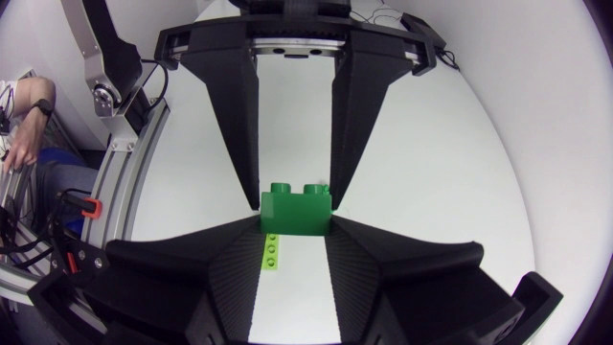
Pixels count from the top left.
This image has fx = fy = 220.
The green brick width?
0.019 m

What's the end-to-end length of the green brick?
0.033 m

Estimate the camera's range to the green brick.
0.095 m

